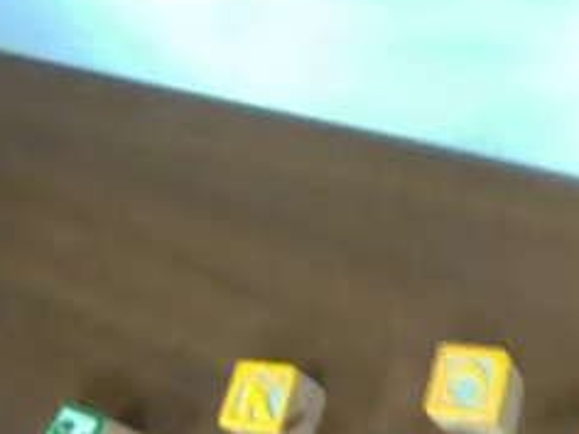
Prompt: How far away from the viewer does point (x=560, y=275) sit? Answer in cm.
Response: Approximately 34.7 cm

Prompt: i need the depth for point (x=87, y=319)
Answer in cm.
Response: Approximately 46.6 cm

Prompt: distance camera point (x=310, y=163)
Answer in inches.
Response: Approximately 17.9 in

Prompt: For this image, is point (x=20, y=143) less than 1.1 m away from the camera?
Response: Yes

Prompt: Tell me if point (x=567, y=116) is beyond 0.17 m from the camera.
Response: Yes

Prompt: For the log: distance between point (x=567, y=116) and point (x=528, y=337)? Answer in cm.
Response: Approximately 9.9 cm

